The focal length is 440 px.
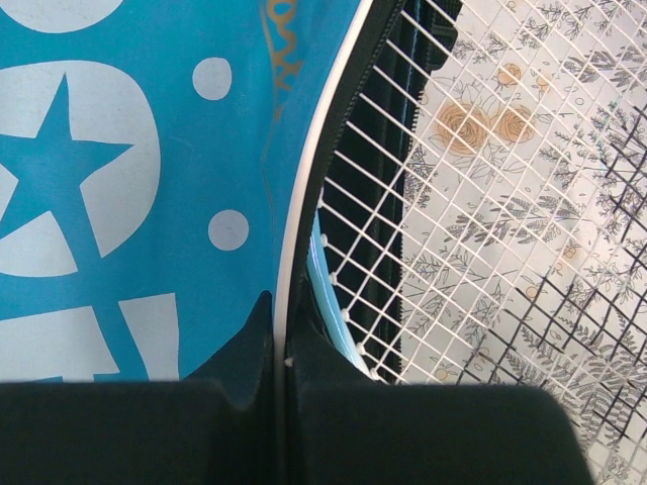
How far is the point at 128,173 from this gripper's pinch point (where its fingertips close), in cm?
11.5

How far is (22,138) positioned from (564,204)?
1.132 feet

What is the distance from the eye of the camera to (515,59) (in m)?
0.338

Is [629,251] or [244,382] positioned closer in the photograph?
[244,382]

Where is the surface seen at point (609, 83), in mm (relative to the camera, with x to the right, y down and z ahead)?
(216, -121, 346)

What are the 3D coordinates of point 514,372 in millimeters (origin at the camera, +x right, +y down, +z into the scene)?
(131, 90, 309)

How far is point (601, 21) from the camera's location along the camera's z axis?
1.153 feet

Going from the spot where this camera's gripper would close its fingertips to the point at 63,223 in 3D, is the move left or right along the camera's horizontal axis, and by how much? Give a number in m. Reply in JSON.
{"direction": "left", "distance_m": 0.109}

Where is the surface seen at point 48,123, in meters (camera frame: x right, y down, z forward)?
(-0.130, -0.056, 0.195)

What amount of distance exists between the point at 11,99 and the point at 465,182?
11.01 inches

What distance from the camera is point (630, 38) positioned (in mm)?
353

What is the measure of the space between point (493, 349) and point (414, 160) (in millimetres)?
143

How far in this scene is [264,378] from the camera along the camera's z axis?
80 millimetres

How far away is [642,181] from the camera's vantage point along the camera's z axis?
0.341m

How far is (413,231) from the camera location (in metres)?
0.310

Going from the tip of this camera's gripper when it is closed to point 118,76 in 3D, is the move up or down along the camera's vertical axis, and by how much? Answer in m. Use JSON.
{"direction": "up", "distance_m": 0.101}

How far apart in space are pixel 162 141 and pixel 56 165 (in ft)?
0.166

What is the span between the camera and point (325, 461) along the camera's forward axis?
0.032 metres

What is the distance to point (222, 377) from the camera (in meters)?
0.078

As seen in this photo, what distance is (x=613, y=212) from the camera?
0.334 m

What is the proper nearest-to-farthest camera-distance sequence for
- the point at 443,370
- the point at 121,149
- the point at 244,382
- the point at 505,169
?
the point at 244,382 < the point at 121,149 < the point at 443,370 < the point at 505,169

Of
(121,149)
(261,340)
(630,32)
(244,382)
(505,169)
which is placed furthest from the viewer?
(630,32)

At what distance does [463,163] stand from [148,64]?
0.221 m

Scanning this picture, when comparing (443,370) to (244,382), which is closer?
(244,382)

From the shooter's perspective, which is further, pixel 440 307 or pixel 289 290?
pixel 440 307

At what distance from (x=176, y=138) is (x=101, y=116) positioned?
0.037 m

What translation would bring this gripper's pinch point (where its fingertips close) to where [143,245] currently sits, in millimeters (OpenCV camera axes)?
(-75, -19, 60)
